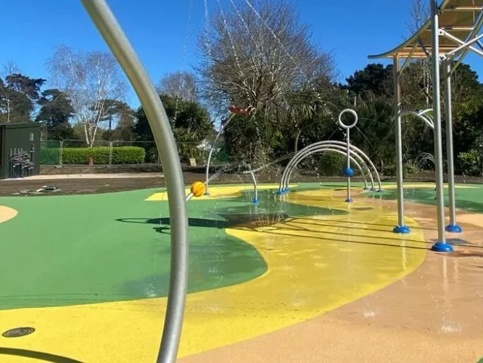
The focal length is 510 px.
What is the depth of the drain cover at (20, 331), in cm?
413.9
